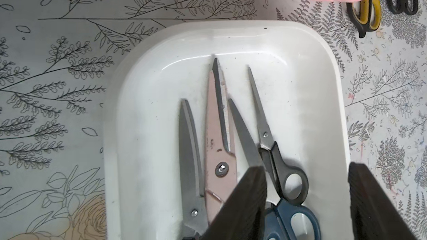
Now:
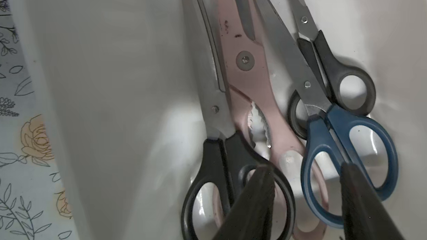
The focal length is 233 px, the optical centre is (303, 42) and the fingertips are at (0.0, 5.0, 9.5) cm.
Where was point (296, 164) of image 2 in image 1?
out of view
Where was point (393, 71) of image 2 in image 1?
[321, 171]
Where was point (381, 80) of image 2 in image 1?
[312, 175]
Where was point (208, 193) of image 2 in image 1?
out of view
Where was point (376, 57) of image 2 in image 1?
[310, 158]
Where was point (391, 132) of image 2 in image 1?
[317, 215]
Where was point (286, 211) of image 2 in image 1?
out of view
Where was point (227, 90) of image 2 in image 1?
[205, 194]
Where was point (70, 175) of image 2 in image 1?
out of view
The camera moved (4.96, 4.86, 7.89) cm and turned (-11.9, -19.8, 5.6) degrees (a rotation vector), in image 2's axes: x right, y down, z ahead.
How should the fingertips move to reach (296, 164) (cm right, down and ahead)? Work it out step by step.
Same point in image 1: out of view, so can't triangulate
Depth ≈ 16.2 cm
Right of the camera ≈ -0.5 cm
Down from the camera ≈ 8.0 cm
Offset = (right, down, depth) − fingertips = (-0.5, 8.0, 16.2) − (0.0, 5.0, 9.5) = (-0.5, 3.0, 6.7) cm
Is that point where the fingertips would close? no
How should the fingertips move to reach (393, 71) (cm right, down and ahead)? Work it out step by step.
Same point in image 1: (321, 171)
Lens distortion: small, but non-square pixels can throw off triangulation
Depth ≈ 15.3 cm
Right of the camera = (x − centre x) × depth ÷ focal length = (393 − 303) × 15.3 ÷ 233 = 5.9 cm
Down from the camera = (y − centre y) × depth ÷ focal length = (71 − 42) × 15.3 ÷ 233 = 1.9 cm
Offset = (right, down, depth) − fingertips = (5.9, 1.9, 15.3) − (0.0, 5.0, 9.5) = (5.9, -3.1, 5.8) cm
Is that point where the fingertips would close? no
